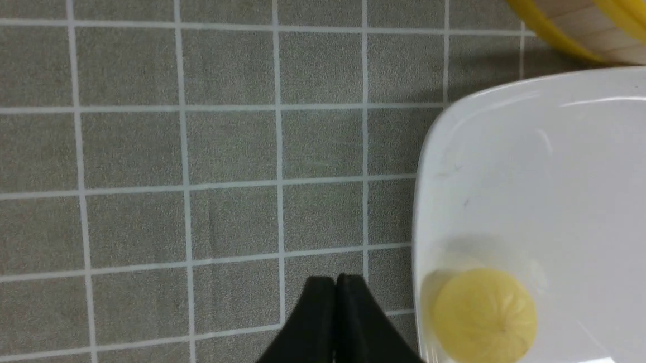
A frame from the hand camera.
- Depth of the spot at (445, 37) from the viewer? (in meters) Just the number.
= 0.283
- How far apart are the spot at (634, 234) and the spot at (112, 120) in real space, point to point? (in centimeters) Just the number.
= 31.1
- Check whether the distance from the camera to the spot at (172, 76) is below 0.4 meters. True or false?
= True.
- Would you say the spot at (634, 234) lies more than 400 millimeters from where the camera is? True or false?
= False.
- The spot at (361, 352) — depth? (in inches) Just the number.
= 3.2
